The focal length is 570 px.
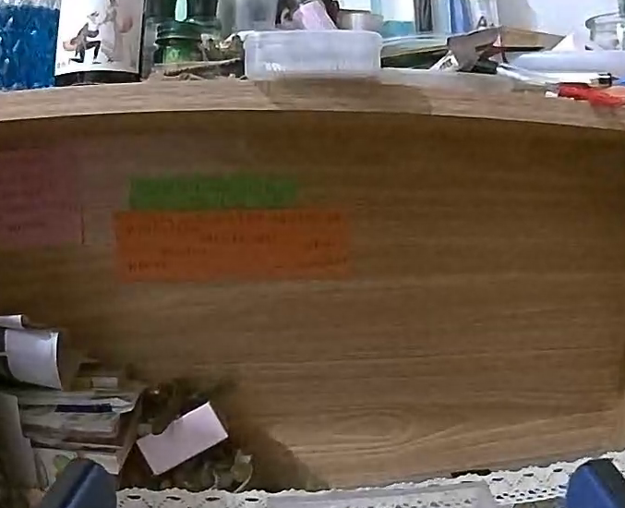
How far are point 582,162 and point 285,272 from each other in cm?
31.2

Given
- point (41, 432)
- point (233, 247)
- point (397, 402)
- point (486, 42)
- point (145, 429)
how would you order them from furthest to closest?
1. point (397, 402)
2. point (233, 247)
3. point (145, 429)
4. point (41, 432)
5. point (486, 42)

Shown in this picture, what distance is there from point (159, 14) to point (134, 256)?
217 millimetres

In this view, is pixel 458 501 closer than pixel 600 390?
Yes

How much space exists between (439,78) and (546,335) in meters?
0.361

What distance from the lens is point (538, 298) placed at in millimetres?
537

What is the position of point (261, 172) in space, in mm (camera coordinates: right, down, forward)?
(-44, -70, 485)

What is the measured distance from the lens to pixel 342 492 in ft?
1.441

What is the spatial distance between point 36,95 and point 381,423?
42.8cm

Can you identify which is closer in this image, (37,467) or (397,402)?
(37,467)

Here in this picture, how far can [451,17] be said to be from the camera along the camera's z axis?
0.447m

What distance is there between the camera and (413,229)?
20.08 inches

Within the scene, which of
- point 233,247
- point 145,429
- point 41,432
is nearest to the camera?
point 41,432

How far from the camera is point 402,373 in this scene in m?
0.532

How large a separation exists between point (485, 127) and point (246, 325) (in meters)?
0.277

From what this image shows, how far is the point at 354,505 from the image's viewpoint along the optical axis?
44.0 centimetres

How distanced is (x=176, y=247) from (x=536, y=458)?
43.9 centimetres

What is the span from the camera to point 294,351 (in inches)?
20.31

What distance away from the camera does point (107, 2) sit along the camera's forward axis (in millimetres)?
278

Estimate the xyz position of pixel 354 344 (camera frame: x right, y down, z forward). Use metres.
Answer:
(0.038, 0.084, 0.522)

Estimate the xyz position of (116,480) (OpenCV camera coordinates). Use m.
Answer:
(-0.163, 0.182, 0.419)

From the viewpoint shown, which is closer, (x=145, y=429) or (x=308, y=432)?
(x=145, y=429)

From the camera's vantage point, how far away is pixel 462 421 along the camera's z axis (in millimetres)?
548
